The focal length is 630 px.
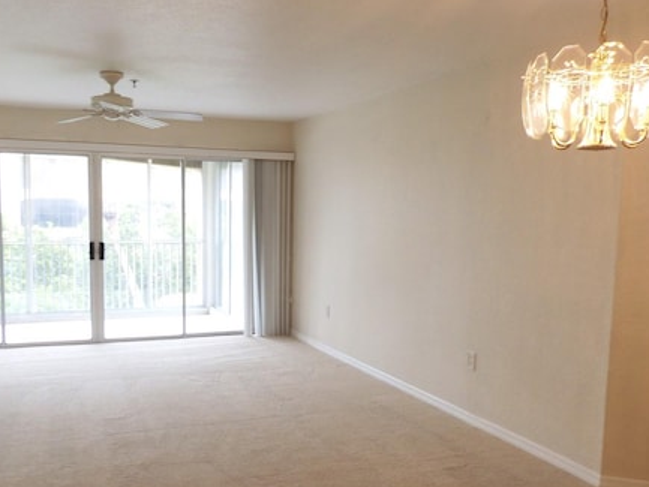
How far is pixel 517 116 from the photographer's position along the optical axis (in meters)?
3.94

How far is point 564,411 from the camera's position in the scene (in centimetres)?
359

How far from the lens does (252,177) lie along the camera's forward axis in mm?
7174

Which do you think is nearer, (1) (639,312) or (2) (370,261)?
(1) (639,312)

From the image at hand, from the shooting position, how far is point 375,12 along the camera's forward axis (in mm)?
3240

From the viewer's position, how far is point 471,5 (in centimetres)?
313

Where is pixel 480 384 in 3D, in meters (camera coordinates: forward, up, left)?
(4.26, -0.96, -1.06)

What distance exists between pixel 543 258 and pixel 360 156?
2.44 metres

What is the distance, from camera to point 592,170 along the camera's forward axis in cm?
343

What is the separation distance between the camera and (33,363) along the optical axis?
225 inches

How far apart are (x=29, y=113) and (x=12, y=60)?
7.26 ft

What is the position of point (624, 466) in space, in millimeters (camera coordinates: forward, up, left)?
(3290, -1177, -1576)

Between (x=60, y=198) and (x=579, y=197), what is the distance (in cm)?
638

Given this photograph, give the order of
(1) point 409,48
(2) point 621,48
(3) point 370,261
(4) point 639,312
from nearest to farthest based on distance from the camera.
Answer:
1. (2) point 621,48
2. (4) point 639,312
3. (1) point 409,48
4. (3) point 370,261

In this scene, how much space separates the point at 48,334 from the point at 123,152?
2358mm

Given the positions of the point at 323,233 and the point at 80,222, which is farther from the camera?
the point at 80,222

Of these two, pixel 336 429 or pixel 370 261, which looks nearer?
pixel 336 429

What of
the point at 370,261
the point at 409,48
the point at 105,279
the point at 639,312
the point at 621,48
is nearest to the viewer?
the point at 621,48

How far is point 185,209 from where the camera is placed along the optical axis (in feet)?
23.6

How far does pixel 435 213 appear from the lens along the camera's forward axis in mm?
4748

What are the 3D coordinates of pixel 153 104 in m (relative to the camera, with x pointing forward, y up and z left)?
(5.95, 1.31, 1.62)

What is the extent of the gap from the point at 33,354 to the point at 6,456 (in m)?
2.82

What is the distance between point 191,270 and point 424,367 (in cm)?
413
